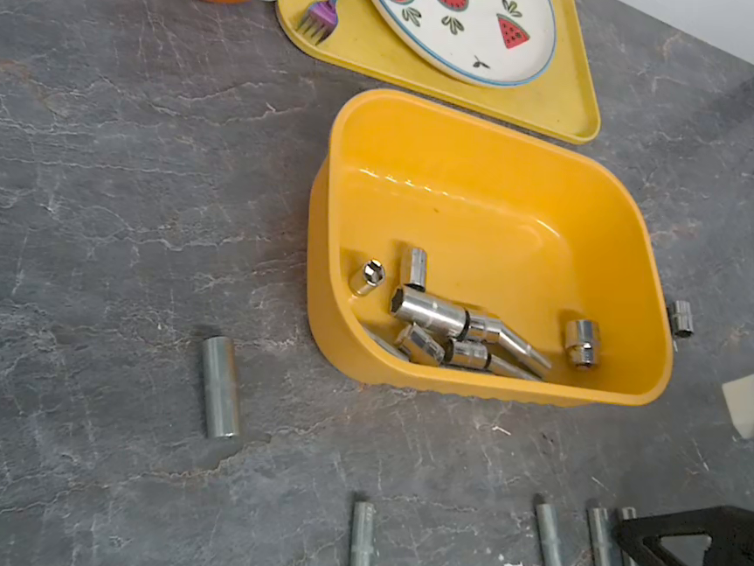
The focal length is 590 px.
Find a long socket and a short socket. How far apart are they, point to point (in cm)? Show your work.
Long socket: pixel (598, 515), depth ≈ 38.1 cm
Short socket: pixel (418, 308), depth ≈ 35.8 cm
Difference in the image plane ≈ 17.5 cm
Depth difference = 38.1 - 35.8 = 2.3 cm
Distance = √(difference in the image plane² + depth difference²) = √(17.5² + 2.3²) = 17.7 cm
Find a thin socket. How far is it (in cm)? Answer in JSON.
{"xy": [219, 347], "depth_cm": 30.3}
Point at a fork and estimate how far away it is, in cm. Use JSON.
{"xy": [319, 24], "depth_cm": 42.7}
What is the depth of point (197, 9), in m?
0.390
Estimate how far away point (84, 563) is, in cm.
25.5
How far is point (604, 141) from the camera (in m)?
0.547
